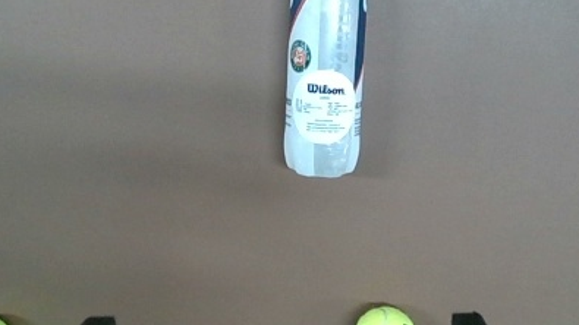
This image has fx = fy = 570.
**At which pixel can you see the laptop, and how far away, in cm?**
not in the image

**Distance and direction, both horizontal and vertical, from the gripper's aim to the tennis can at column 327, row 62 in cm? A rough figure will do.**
right by 2 cm, up by 7 cm

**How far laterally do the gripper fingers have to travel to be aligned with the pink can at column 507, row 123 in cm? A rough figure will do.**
not visible

